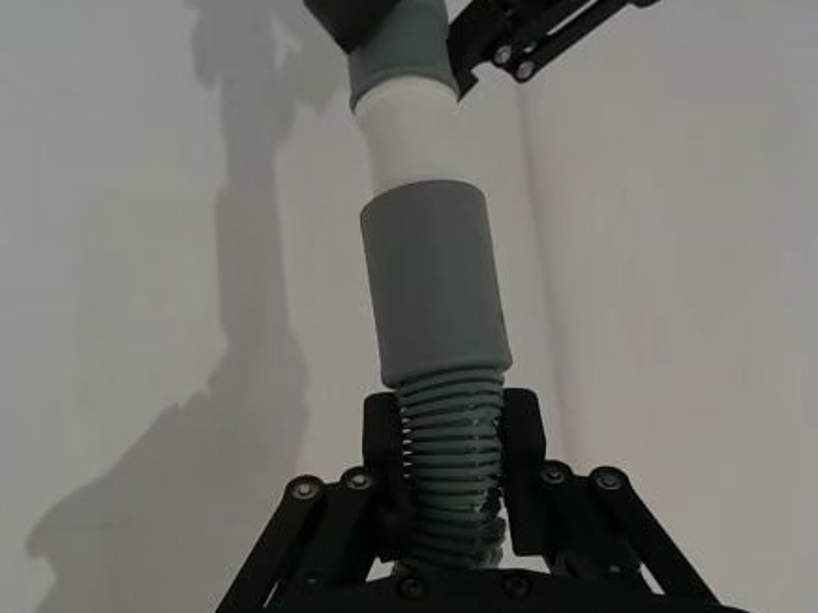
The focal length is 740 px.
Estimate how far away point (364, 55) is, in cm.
17.5
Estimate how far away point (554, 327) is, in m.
0.394
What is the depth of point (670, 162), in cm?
43.3
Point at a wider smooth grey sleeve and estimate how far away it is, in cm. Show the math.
Location: (428, 246)
Opposite edges: (419, 184), (447, 368)
Size in pixels = √((447 − 419)² + (368 − 184)²) = 186 px
True size ≈ 4.2 cm
Distance = focal length × true size / size in pixels = 740 × 4.2 / 186 = 16.7 cm
